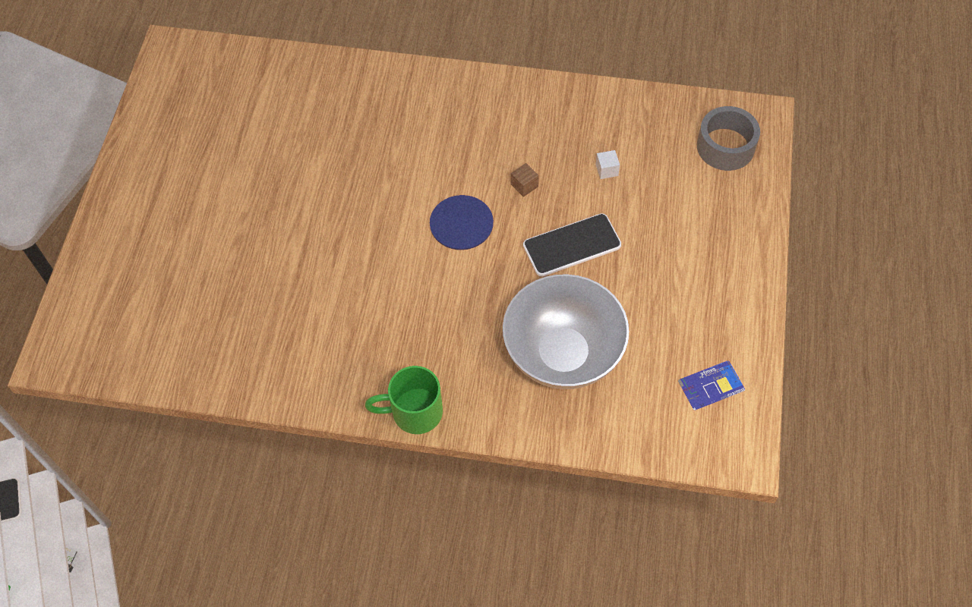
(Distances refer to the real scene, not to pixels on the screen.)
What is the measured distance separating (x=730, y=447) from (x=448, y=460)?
3.146 ft

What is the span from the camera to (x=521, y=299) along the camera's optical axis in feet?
5.685

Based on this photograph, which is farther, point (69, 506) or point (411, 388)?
point (69, 506)

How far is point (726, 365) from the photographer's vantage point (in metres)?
1.736

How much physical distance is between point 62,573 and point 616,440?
1065mm

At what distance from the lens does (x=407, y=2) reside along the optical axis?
10.379 feet

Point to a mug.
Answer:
(411,400)

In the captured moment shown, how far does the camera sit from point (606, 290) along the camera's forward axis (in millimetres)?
1721

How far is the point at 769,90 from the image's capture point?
9.826ft

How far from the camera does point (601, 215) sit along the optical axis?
6.105 feet

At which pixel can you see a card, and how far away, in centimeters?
[711, 385], 172.1 centimeters

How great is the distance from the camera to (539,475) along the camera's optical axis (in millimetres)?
2497

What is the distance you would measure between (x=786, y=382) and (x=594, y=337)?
0.990 metres

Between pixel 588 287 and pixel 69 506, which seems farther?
pixel 69 506

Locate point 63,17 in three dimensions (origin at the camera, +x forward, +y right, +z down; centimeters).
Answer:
(315.8, -115.6, -78.2)

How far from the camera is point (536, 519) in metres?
2.450

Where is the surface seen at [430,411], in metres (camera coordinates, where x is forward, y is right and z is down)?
(1.640, -0.078, 0.154)

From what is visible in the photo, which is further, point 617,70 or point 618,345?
point 617,70

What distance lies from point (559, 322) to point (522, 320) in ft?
0.199
